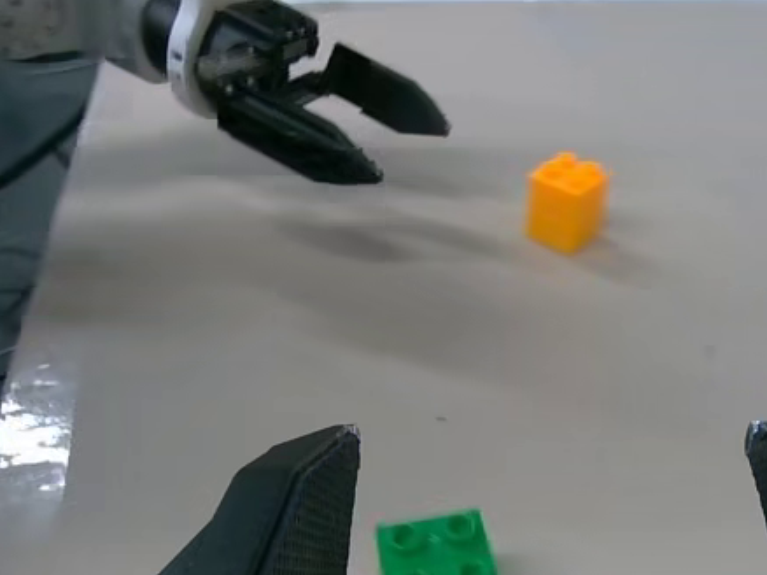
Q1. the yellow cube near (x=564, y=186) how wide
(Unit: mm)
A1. 41

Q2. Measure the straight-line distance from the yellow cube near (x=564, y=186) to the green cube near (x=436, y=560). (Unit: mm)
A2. 223

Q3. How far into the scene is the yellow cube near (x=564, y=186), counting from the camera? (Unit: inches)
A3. 13.9

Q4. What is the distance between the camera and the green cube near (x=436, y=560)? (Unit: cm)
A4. 19.4

